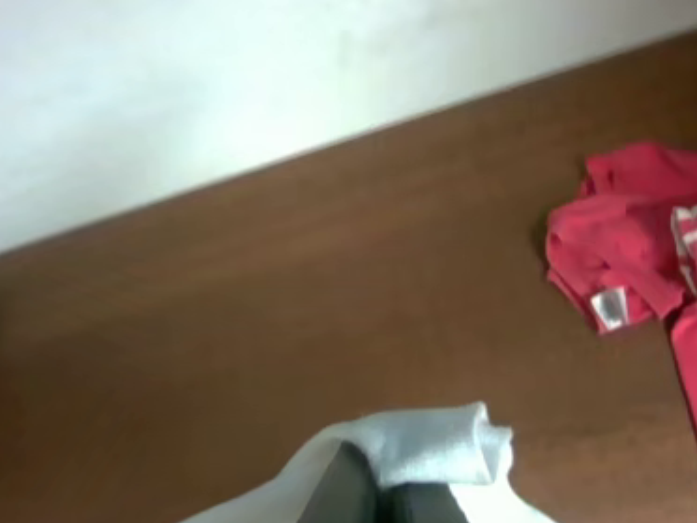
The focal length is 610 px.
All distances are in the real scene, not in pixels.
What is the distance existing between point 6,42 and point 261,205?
310mm

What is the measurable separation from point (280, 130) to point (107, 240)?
268 millimetres

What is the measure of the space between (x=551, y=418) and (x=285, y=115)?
1.463 ft

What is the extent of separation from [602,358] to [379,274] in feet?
0.797

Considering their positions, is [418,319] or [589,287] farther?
[418,319]

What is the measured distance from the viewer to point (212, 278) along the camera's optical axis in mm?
724

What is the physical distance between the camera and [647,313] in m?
0.558

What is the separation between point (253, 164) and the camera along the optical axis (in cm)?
78.2

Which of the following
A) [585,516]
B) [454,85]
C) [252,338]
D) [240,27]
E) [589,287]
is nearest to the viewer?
[585,516]

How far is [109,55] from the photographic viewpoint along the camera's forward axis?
2.019ft

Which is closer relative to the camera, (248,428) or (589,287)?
(589,287)

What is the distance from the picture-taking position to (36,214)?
0.787 meters

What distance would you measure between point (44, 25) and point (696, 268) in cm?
63.7

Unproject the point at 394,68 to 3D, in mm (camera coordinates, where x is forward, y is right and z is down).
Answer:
(691, 54, -222)

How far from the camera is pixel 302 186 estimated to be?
0.755 meters

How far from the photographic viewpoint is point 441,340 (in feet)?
2.011

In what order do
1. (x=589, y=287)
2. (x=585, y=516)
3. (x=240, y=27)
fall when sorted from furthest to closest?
(x=240, y=27) → (x=589, y=287) → (x=585, y=516)

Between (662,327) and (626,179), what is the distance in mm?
164

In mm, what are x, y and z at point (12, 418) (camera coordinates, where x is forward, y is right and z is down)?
(707, -378, 177)

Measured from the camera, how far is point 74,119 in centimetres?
67.3

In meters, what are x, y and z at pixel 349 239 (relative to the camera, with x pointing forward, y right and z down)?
(0.699, 0.002, -0.026)

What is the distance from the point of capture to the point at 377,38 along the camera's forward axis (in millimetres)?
652

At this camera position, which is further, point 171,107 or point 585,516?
point 171,107
